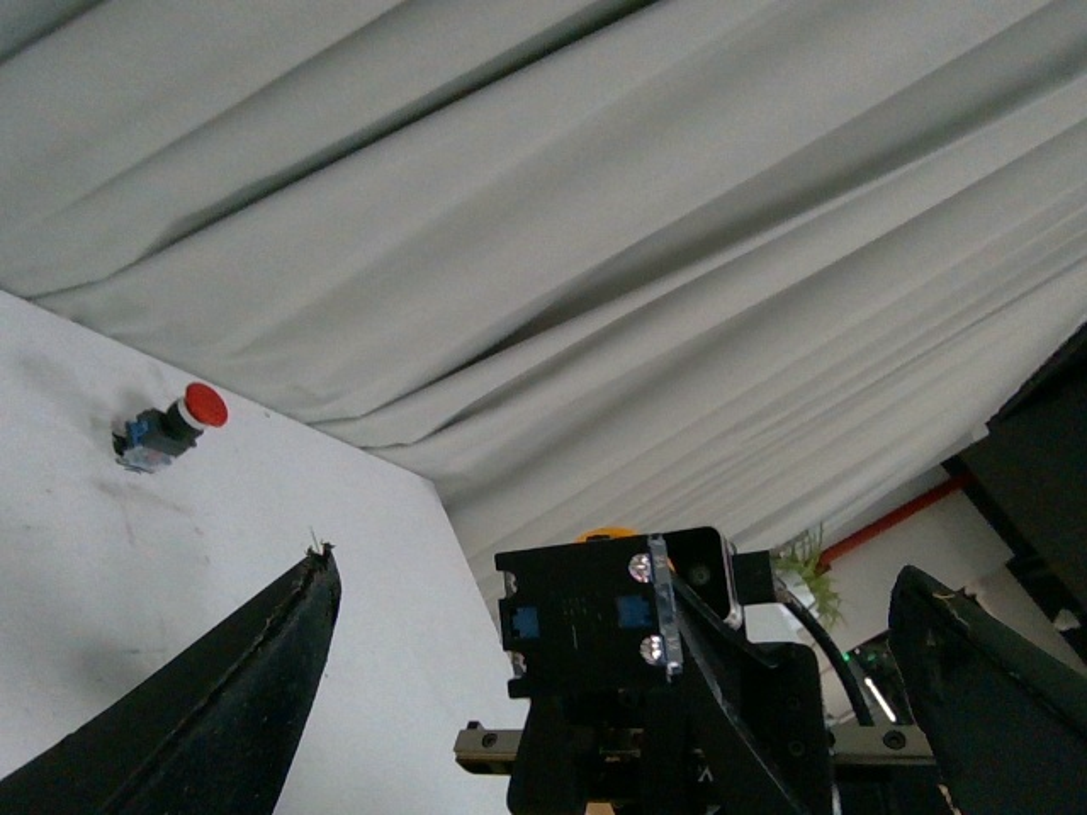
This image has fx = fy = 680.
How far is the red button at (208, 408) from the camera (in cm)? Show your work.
Physical size ≈ 3.6 cm
Endpoints: (187, 387), (223, 423)
Size in the image = √((223 − 187)² + (423 − 387)²) = 51 px
Depth = focal length × physical size / size in the image = 680 × 3.6 / 51 = 48.0 cm
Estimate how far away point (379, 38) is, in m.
0.401
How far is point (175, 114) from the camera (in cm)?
38.4
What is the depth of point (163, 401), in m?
0.581
